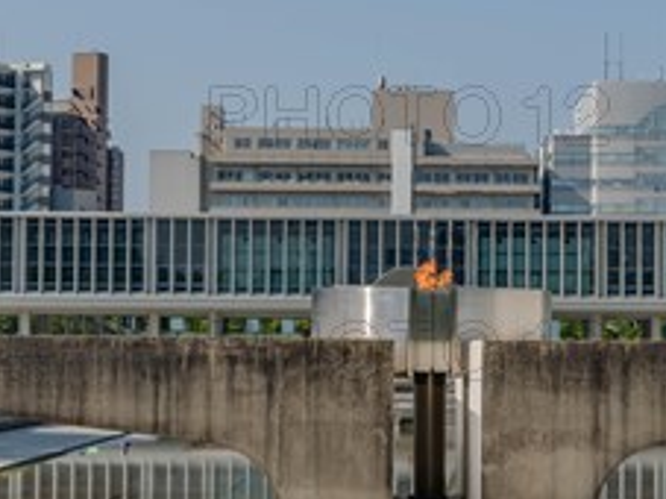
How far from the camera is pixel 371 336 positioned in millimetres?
26463

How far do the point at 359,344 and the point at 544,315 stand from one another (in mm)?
3824

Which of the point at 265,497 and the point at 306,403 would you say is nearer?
the point at 306,403

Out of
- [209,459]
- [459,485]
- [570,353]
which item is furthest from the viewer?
[209,459]

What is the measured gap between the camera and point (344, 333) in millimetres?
27370

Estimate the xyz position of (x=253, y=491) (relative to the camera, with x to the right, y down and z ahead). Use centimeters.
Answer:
(-176, 544, 4477)

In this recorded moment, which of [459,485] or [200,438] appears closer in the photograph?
[200,438]

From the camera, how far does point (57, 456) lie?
189ft

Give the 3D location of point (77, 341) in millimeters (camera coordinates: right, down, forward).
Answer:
(-3165, 1148, 24948)

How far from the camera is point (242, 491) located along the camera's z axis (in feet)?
147

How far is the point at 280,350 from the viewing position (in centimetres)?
2465

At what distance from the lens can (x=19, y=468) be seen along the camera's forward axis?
167ft

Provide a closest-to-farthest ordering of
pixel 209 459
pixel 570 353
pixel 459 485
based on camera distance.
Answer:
pixel 570 353, pixel 459 485, pixel 209 459

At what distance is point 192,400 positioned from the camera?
81.5 ft

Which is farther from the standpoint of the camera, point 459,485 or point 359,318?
point 459,485

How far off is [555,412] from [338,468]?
2.77 metres

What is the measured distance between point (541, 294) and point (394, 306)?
2.11 metres

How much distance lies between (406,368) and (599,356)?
3156 mm

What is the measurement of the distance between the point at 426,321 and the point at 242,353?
2984mm

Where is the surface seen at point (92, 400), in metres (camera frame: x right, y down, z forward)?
(-2.98, 1.88, 24.97)

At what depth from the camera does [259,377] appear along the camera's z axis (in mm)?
24662

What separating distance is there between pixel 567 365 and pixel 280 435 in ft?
12.0

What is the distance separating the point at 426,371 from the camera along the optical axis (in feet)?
87.1
